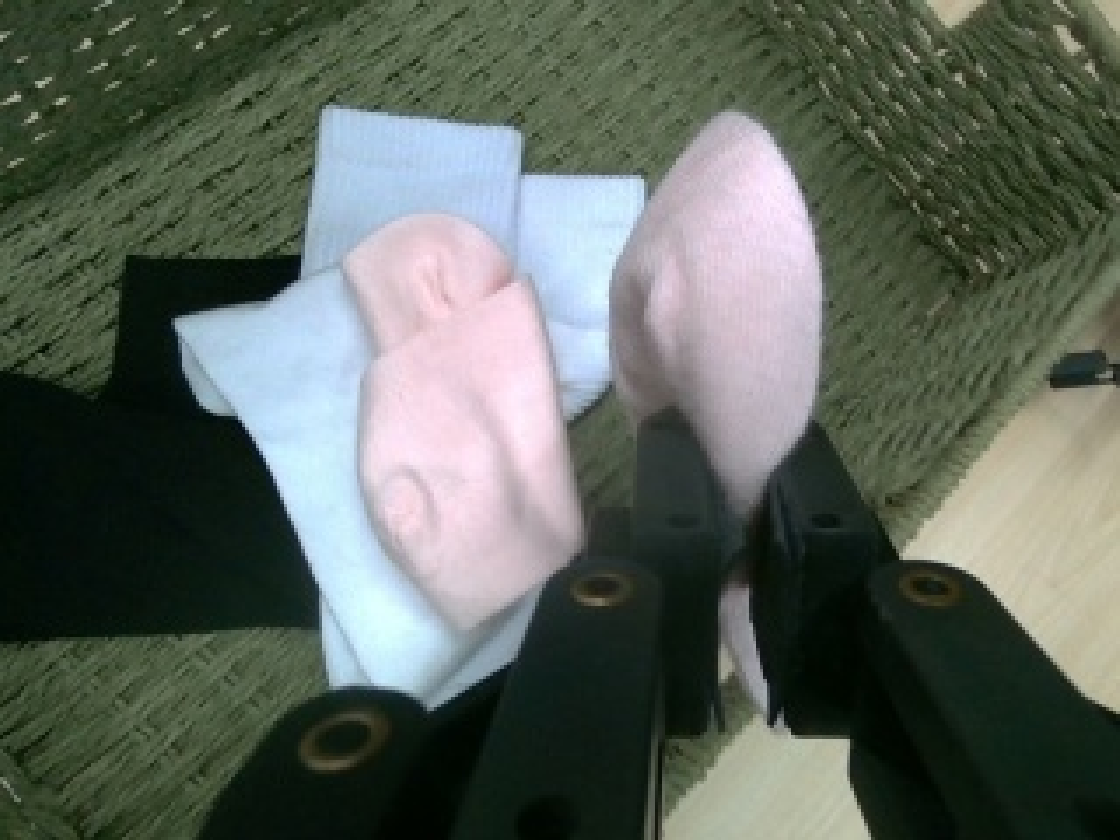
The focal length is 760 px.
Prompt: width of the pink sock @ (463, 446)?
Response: 5.7 cm

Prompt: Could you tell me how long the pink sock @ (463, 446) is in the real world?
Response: 12.0 cm

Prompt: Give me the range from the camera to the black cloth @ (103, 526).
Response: 22.5 cm

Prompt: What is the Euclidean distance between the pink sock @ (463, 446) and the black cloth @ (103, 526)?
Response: 11.3 cm

